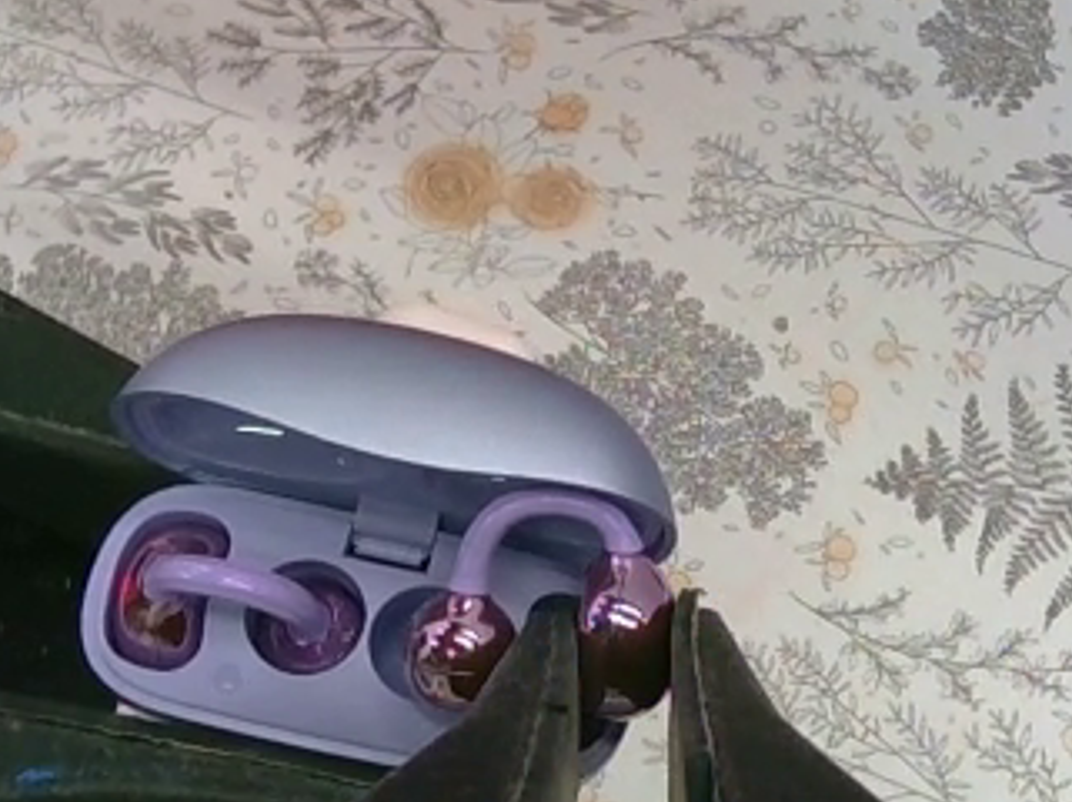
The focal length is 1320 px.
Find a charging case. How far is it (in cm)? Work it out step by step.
Position in the image: (338, 449)
Edge pixels: (333, 755), (424, 333)
Size in pixels = √((424 − 333)² + (755 − 333)²) = 432 px
Physical size ≈ 4.8 cm
Distance from the camera = focal length × physical size / size in pixels = 1320 × 4.8 / 432 = 14.7 cm
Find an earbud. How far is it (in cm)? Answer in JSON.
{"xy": [462, 633], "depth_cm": 14.3}
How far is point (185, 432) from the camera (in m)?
0.14
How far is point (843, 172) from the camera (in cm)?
52.7
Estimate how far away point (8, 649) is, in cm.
18.6
